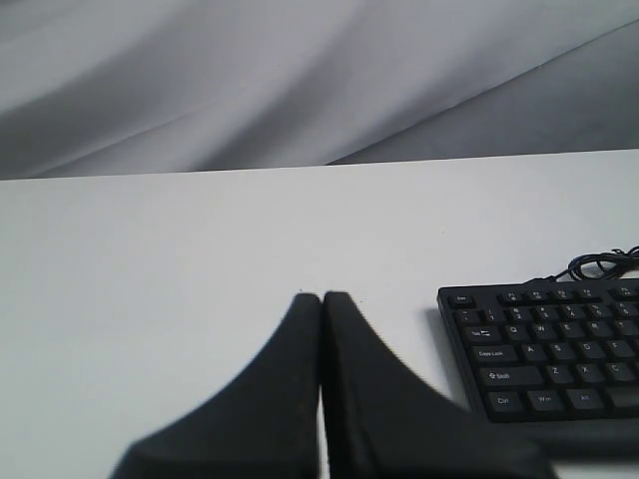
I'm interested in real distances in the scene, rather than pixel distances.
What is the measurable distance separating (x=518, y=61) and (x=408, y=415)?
2.916 ft

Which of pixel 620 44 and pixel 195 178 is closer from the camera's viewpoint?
pixel 195 178

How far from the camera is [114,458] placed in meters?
0.298

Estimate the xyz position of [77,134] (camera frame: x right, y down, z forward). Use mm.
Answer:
(-358, -124, 739)

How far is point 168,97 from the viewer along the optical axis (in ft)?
2.446

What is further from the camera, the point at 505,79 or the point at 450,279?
the point at 505,79

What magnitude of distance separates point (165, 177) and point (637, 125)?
839 millimetres

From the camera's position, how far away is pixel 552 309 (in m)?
0.378

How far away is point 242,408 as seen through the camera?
0.069m

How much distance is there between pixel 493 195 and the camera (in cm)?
58.1

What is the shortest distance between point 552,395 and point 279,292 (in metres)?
0.222

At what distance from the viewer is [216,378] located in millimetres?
351

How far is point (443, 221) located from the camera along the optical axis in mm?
535

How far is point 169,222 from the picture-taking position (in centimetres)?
51.9

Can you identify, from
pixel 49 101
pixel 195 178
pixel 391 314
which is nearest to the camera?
pixel 391 314

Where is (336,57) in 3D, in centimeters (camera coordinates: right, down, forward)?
(3.1, -25.4, 78.3)

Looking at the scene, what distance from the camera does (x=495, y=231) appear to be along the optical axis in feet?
1.720

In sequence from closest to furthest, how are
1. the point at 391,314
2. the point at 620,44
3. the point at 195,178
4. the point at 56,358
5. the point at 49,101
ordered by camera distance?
the point at 56,358 → the point at 391,314 → the point at 195,178 → the point at 49,101 → the point at 620,44

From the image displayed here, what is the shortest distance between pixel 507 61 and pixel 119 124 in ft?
2.098

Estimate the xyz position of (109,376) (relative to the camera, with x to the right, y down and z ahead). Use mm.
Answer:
(-146, 112, 348)

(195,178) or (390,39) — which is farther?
(390,39)

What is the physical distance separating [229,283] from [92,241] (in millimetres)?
154

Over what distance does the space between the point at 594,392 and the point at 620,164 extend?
433 millimetres
